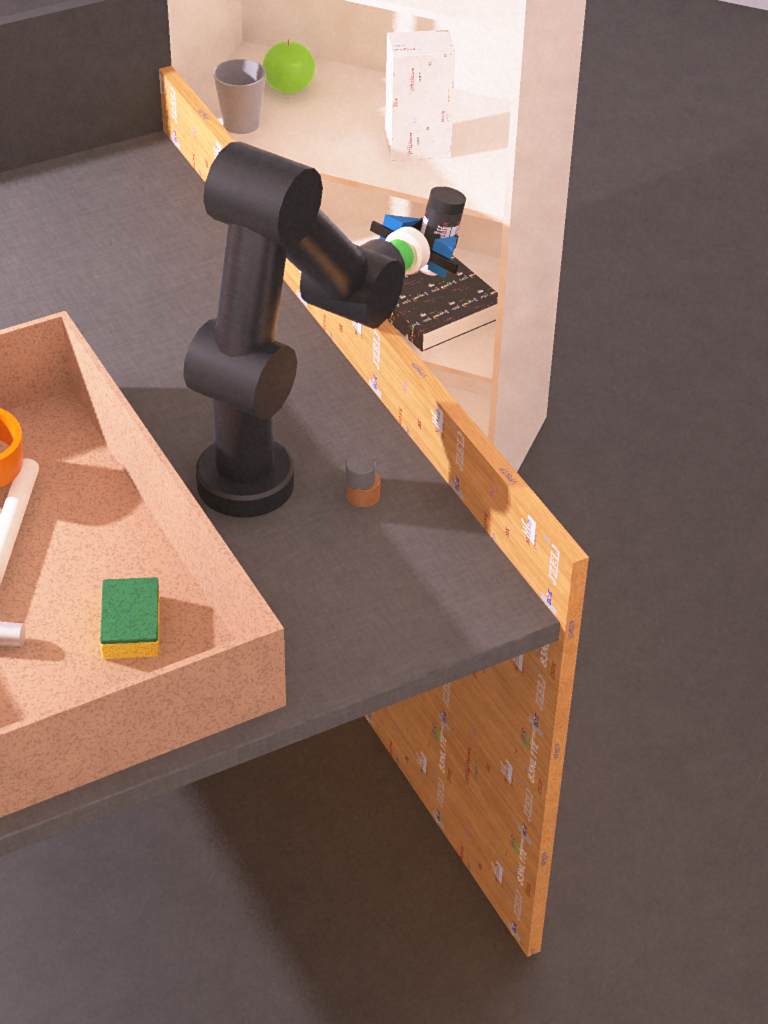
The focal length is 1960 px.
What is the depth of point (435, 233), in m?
2.531
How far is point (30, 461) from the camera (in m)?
2.327
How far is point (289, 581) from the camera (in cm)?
222.8
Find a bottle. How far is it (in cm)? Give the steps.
Pixel: (442, 216)
Edges: (437, 238), (450, 188)
Apparent span = √((450 - 437)² + (238 - 188)²) = 52 px
True span ≈ 6.7 cm
Distance = focal length · true span / apparent span = 1960 · 6.7 / 52 = 252.5 cm
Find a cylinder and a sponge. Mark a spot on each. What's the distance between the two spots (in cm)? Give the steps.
Cylinder: at (360, 471), depth ≈ 228.4 cm
Sponge: at (130, 618), depth ≈ 213.6 cm
Gap across the image ≈ 29.8 cm
Depth gap = 228.4 - 213.6 = 14.8 cm
Straight-line distance = √(gap across the image² + depth gap²) = √(29.8² + 14.8²) = 33.3 cm
